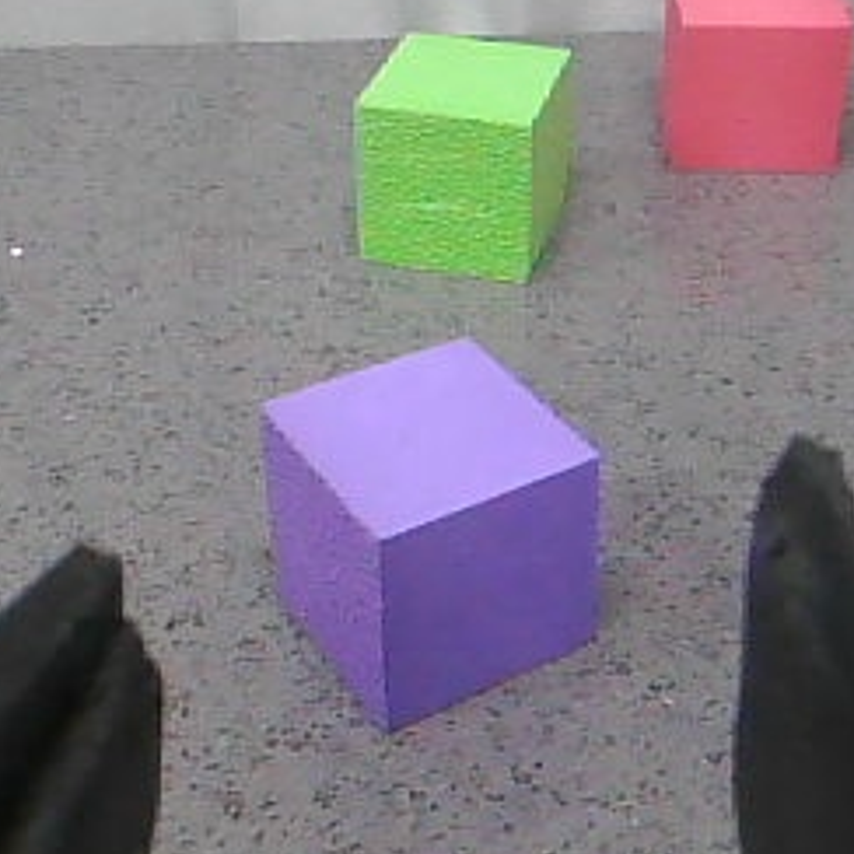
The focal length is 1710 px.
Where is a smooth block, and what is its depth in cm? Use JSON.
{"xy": [463, 124], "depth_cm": 55.0}
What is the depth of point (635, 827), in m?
0.381
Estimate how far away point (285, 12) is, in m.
0.748
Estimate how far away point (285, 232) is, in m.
0.607
